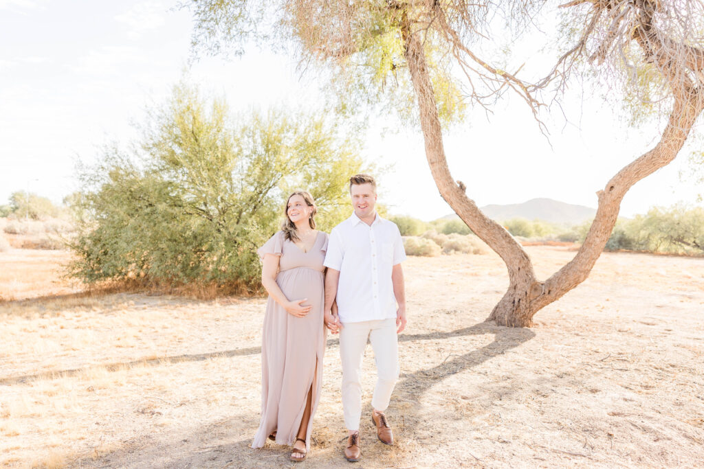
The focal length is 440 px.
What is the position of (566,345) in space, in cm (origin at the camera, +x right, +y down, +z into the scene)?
(295, 152, 611)

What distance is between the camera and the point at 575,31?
5.99 meters

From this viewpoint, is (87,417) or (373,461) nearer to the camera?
(373,461)

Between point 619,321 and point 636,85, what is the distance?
4553 millimetres

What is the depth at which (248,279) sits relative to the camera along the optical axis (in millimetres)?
11266

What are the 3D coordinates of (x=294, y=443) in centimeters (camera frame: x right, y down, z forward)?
(-40, 145, 306)

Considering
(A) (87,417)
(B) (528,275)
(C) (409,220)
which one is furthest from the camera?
(C) (409,220)

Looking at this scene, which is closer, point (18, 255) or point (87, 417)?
point (87, 417)

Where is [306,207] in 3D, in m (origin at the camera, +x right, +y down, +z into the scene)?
(-0.32, -0.20, 3.16)

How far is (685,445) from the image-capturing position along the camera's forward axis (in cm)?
334

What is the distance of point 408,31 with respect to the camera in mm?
6398

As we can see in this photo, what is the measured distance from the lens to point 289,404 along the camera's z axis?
10.1ft

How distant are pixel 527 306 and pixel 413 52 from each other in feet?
14.0

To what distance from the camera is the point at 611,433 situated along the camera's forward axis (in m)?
3.48

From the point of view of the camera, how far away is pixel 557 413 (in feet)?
12.8

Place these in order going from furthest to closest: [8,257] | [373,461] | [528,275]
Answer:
[8,257], [528,275], [373,461]

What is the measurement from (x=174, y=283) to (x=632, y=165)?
10.3m

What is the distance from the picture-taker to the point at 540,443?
332 centimetres

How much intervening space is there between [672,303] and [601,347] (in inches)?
182

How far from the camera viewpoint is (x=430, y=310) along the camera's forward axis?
28.4 feet

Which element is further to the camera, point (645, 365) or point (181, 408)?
point (645, 365)

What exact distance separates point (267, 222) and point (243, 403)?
7198mm

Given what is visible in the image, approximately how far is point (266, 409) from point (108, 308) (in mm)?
7650
